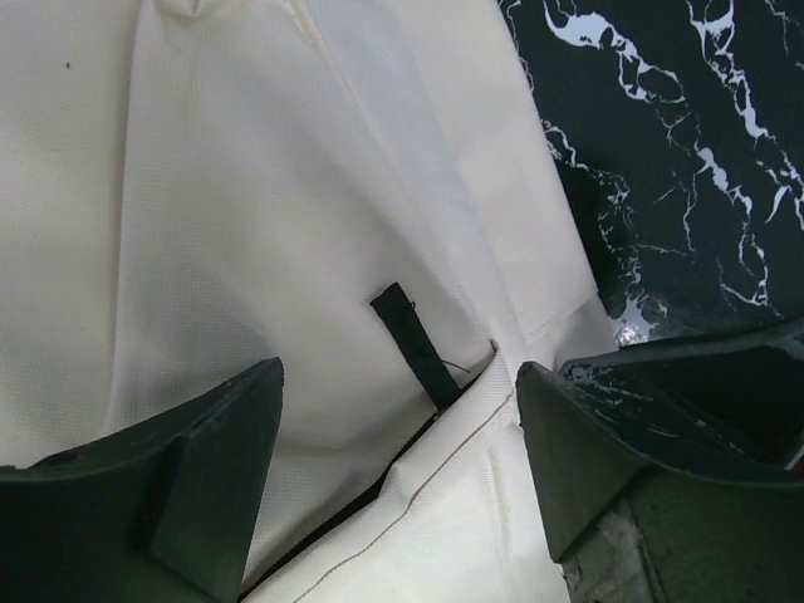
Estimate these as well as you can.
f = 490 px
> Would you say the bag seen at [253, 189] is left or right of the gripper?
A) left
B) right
A
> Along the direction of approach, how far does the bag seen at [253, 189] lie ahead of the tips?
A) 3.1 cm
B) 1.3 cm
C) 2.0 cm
A
